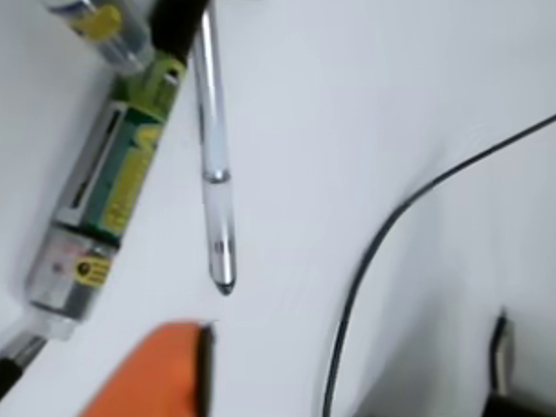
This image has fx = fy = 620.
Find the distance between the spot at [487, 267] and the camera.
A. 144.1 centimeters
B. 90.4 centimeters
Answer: B
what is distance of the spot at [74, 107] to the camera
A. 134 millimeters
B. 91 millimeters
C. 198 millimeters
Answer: C
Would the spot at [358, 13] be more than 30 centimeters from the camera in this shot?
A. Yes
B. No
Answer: A
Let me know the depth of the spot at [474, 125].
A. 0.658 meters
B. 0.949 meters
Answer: A
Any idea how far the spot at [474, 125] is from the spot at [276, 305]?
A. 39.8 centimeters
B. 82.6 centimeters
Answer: A
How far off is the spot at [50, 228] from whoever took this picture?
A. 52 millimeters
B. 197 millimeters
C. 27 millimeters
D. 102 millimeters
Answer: B
